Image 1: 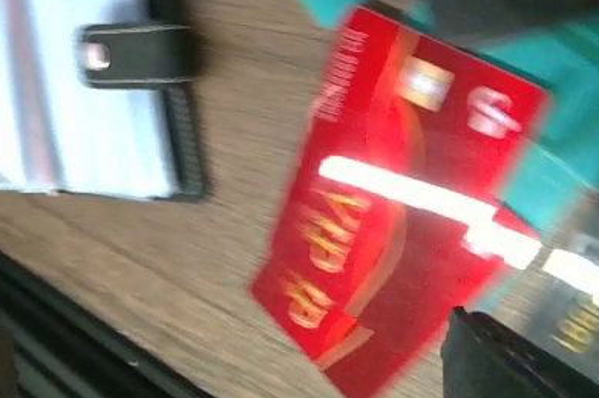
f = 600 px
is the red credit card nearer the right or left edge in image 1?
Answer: Right
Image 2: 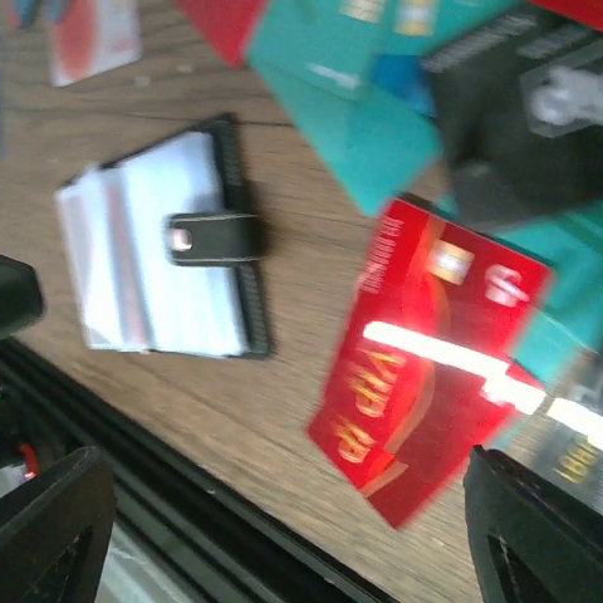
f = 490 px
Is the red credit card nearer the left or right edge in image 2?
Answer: Right
